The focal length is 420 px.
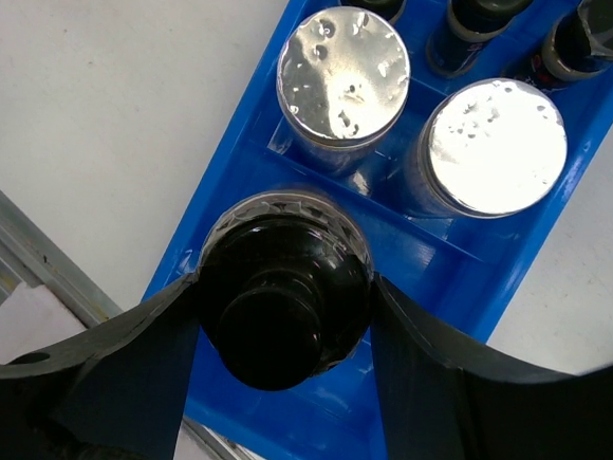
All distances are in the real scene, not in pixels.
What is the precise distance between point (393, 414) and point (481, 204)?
0.338 ft

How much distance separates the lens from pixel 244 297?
100 millimetres

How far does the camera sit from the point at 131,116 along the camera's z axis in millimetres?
341

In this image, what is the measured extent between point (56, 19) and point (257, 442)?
14.48 inches

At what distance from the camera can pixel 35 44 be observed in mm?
344

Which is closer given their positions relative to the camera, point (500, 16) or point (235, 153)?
point (500, 16)

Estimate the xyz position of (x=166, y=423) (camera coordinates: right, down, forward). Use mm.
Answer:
(-37, 51, 107)

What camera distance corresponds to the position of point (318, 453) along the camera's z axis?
10.95 inches

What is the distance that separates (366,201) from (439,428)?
0.235 meters

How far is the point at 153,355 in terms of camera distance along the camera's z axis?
0.098 meters

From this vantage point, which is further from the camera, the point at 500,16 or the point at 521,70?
the point at 521,70

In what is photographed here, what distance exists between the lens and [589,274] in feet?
1.057

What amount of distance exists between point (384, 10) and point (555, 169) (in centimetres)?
12.0

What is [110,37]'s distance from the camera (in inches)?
13.36

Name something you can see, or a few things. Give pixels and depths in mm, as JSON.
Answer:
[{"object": "black-capped jar", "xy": [282, 317], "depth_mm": 101}]

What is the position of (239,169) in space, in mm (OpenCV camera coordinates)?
(-47, -42, 291)

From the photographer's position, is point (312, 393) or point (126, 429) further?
point (312, 393)

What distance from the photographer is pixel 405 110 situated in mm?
319
